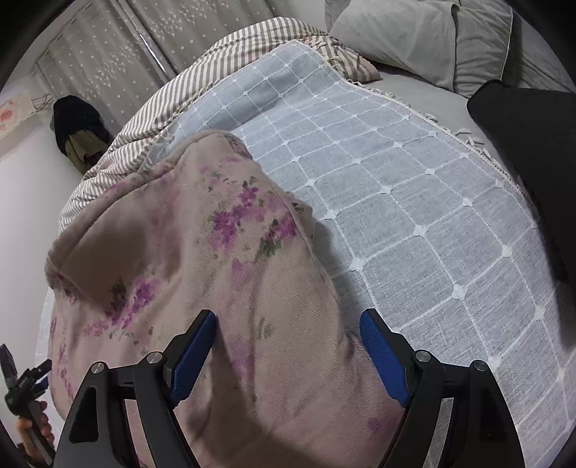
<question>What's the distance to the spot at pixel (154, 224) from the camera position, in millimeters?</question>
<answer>The camera is 153 millimeters from the spot at pixel (154, 224).</answer>
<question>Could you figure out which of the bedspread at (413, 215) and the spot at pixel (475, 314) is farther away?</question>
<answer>It would be the bedspread at (413, 215).</answer>
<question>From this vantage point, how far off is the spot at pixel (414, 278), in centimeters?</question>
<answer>I'd say 16.0 centimeters.</answer>
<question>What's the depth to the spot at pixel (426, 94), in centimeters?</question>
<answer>Maybe 32.1 centimeters.</answer>
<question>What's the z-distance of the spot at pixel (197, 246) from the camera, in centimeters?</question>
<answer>Around 13.2 centimeters.</answer>
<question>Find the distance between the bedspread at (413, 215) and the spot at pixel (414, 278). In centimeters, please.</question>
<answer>6.8 centimeters or so.</answer>
